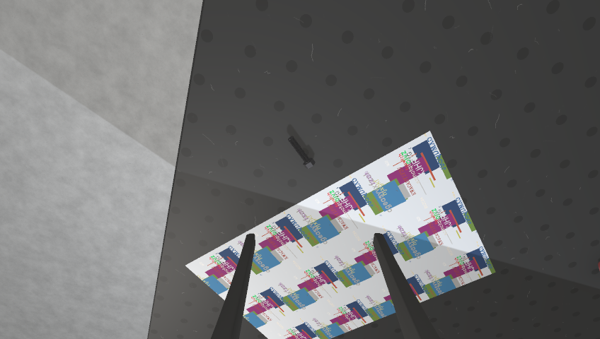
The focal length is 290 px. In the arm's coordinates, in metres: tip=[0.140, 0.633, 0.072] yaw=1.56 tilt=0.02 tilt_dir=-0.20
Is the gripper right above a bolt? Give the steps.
Bolt: at (301, 153)
Going straight down, the gripper lands at: (306, 147)
Error right in the picture ~ -0.005 m
Error up in the picture ~ -0.003 m
Picture right, in the arm's axes = (cos(yaw), sin(yaw)) = (cos(1.56), sin(1.56)) = (0.011, 1.000)
Picture up, in the arm's axes = (-sin(yaw), cos(yaw)) = (-1.000, 0.011)
Move = error right * picture right + error up * picture up = -0.005 * (0.011, 1.000) + (-0.003) * (-1.000, 0.011) = (0.003, -0.005) m
Goal = tip + move = (0.140, 0.633) + (0.003, -0.005) = (0.143, 0.628) m
Distance to move = sqrt(0.003**2 + (-0.005)**2) = 0.006 m
Lined up (within 0.02 m)? 0.006 < 0.02, so yes
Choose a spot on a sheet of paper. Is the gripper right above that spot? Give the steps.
Sheet of paper: at (336, 255)
Going straight down, the gripper lands at: (306, 147)
Error right in the picture ~ 0.035 m
Error up in the picture ~ -0.133 m
Picture right, in the arm's axes = (cos(yaw), sin(yaw)) = (cos(1.56), sin(1.56)) = (0.011, 1.000)
Picture up, in the arm's axes = (-sin(yaw), cos(yaw)) = (-1.000, 0.011)
Move = error right * picture right + error up * picture up = 0.035 * (0.011, 1.000) + (-0.133) * (-1.000, 0.011) = (0.133, 0.034) m
Goal = tip + move = (0.140, 0.633) + (0.133, 0.034) = (0.273, 0.667) m
Distance to move = sqrt(0.133**2 + 0.034**2) = 0.137 m
Lined up (within 0.02 m)? 0.137 >= 0.02, so no
